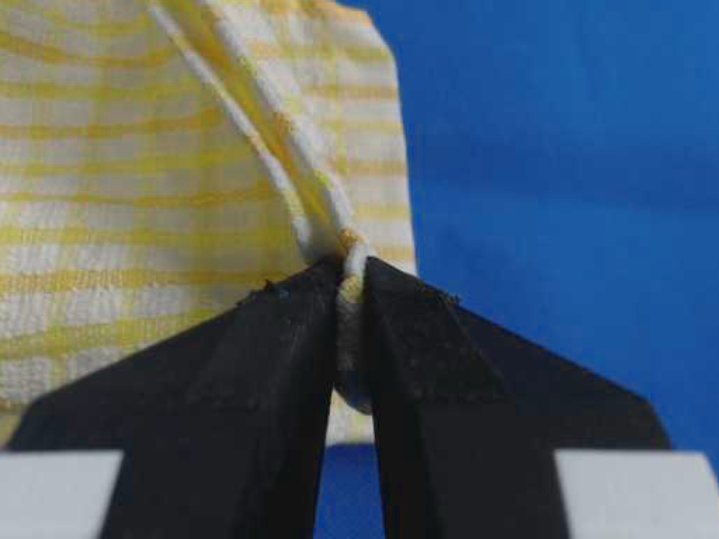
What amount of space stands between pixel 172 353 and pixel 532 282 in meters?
0.165

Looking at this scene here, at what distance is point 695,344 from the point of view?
10.39 inches

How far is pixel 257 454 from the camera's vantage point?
0.087m

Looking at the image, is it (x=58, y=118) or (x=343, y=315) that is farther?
(x=58, y=118)

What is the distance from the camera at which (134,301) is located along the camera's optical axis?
19.4 cm

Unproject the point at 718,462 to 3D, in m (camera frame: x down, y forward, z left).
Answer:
(0.054, 0.252, -0.100)

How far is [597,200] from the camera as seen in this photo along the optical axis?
0.893 feet

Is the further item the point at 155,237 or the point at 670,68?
the point at 670,68

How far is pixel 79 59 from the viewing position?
0.229 metres

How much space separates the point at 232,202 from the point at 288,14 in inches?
2.99

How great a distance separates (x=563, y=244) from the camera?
263 millimetres

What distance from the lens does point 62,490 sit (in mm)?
73

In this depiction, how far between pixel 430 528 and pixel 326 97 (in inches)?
6.92

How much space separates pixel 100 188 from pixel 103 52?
42 mm

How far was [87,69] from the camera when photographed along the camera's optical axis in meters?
0.229

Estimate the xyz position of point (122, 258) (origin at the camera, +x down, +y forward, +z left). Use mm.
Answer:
(-2, 200, 53)

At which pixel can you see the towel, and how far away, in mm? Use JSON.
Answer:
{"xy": [120, 202], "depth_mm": 209}

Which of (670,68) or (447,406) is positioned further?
(670,68)
